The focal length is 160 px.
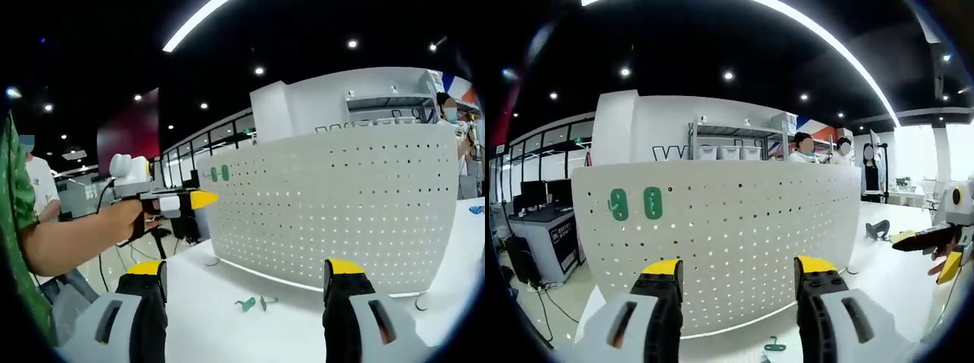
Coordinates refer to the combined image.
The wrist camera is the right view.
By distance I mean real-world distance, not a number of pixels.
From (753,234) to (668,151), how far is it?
2.510 m

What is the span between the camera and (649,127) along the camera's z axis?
88.98 inches

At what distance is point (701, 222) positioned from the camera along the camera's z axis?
225 mm

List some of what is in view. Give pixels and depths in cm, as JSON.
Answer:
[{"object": "plate", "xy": [731, 226], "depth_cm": 24.4}]

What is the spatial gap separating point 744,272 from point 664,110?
9.230 ft

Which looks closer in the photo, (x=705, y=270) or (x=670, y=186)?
(x=670, y=186)

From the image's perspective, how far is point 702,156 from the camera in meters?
2.081

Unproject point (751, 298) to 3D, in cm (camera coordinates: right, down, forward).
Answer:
(3.3, 23.5, 27.1)

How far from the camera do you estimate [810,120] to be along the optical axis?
364.5 centimetres

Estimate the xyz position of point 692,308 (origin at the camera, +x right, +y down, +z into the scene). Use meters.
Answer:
(-0.081, 0.227, 0.223)

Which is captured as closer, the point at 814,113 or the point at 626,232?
the point at 626,232

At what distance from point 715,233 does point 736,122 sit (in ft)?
9.597

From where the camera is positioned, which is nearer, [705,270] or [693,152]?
[705,270]

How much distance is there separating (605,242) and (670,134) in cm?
258.3

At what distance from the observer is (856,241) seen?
0.617 metres

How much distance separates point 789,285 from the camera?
0.311m

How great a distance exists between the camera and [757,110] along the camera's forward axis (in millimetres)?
3056

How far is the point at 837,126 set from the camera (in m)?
4.177
